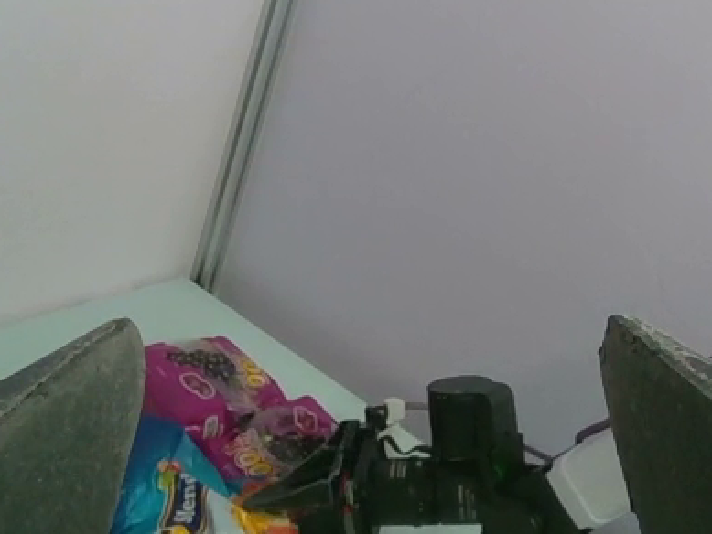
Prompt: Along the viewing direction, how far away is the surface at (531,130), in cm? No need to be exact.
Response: Depth: 87 centimetres.

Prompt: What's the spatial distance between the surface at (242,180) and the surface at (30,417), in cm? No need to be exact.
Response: Best guess: 102 centimetres.

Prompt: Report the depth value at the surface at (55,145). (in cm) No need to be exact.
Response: Roughly 85 centimetres from the viewpoint.

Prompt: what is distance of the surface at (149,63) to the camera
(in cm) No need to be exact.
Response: Close to 90 centimetres.

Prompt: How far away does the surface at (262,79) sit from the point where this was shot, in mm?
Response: It's about 1042 millimetres away.

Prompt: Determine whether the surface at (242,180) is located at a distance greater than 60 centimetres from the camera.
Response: Yes

